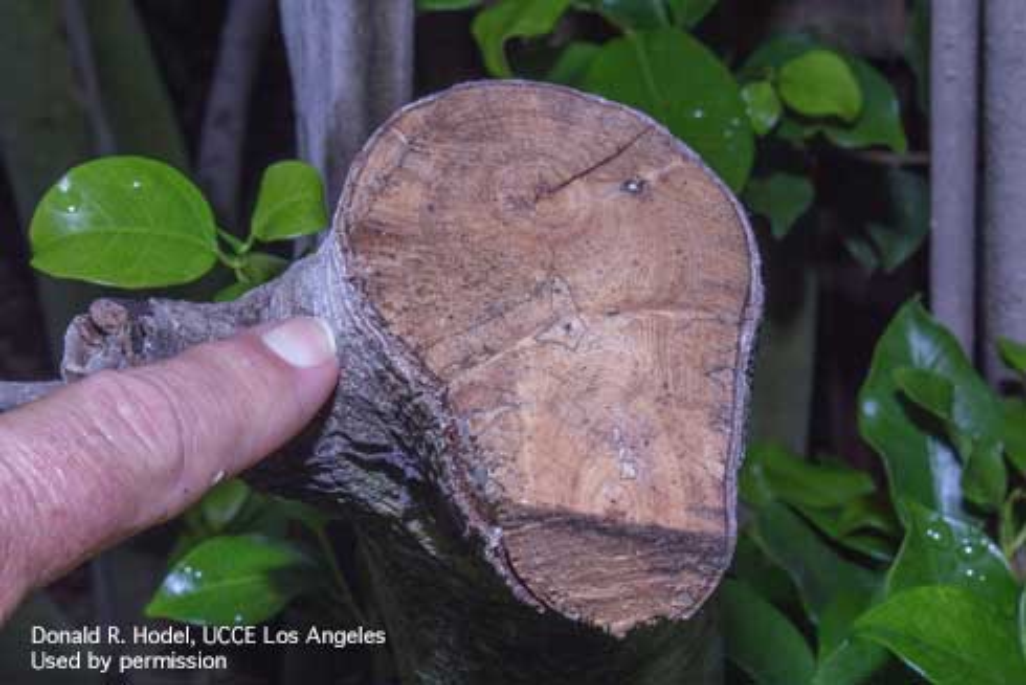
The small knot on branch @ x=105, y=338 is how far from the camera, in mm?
352 mm.

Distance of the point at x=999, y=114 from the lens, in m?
0.506 m.

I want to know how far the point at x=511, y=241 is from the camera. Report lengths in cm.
33.7 cm.

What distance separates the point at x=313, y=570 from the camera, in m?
0.480 m.

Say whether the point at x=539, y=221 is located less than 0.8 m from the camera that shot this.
Yes.

